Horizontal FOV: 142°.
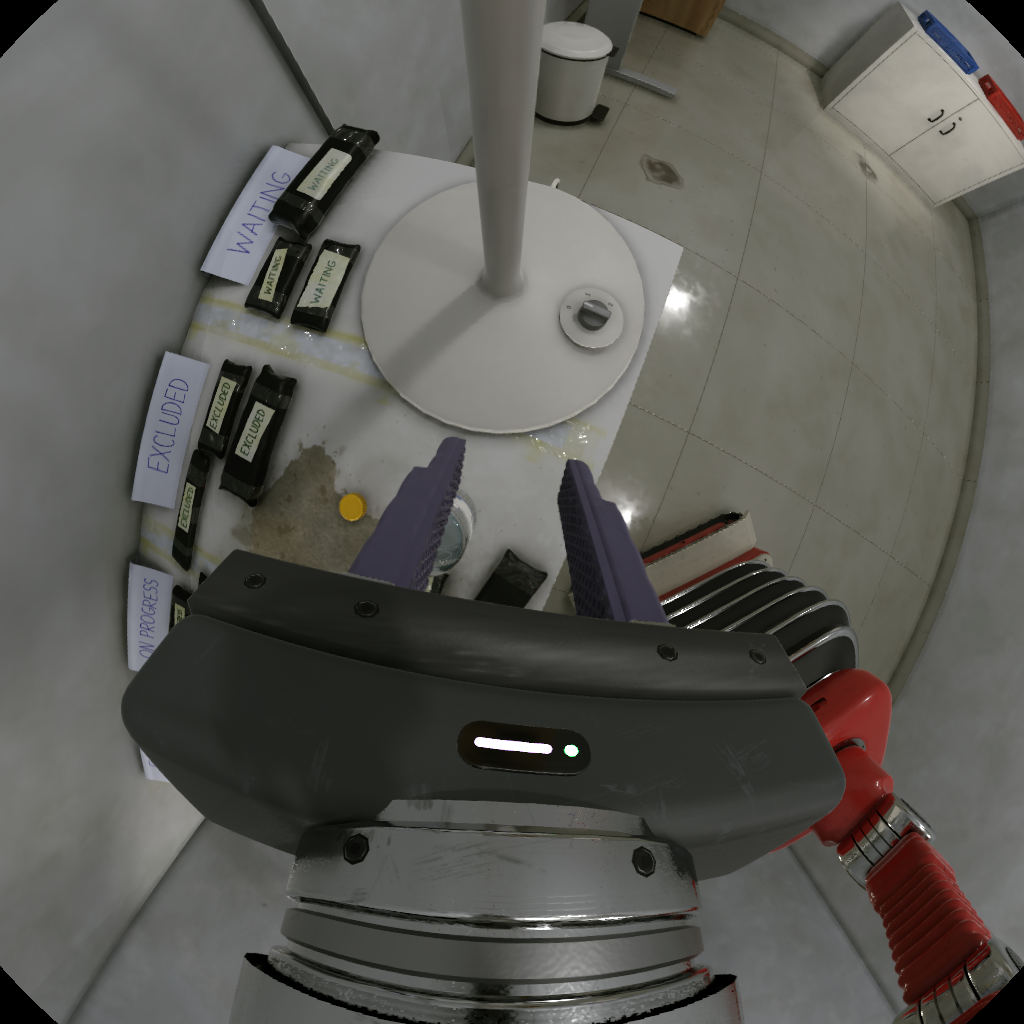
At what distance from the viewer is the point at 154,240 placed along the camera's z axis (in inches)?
10.96

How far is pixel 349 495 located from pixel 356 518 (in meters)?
0.027

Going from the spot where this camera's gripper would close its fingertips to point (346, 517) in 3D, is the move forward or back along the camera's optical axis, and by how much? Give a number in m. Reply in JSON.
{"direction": "forward", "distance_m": 0.238}

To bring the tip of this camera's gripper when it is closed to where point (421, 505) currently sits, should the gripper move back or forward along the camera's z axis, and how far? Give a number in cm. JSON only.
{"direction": "back", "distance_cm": 7.7}

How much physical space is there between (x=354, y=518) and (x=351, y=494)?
0.027m

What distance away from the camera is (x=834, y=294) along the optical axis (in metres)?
1.120

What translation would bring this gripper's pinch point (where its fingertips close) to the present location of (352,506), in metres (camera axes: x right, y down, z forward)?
(-0.181, 0.015, 0.237)

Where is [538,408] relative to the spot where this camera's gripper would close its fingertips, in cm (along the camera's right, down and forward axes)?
(2.8, -8.9, 22.1)

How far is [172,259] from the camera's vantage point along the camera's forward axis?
0.323 m

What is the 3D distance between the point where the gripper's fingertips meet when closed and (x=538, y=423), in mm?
239

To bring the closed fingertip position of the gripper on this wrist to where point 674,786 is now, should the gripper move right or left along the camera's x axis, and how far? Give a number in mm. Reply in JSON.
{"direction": "right", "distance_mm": 23}

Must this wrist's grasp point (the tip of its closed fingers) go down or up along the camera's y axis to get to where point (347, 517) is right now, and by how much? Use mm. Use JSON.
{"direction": "down", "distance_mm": 27}

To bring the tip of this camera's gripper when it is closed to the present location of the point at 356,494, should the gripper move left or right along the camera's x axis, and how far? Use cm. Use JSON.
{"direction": "left", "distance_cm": 17.8}

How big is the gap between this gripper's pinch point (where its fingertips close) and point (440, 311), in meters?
0.281

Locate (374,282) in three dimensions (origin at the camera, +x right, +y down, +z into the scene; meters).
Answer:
(-0.157, -0.262, 0.404)

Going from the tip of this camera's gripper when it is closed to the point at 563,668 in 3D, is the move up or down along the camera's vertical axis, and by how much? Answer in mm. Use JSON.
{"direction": "down", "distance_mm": 48}

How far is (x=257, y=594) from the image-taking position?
66 millimetres

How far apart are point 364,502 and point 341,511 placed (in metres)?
0.029

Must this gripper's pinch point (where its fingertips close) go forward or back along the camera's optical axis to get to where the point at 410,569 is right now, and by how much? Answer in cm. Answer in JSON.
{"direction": "back", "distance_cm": 10.5}

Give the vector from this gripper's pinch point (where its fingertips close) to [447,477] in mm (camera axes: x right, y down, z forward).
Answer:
(-25, 8, -52)
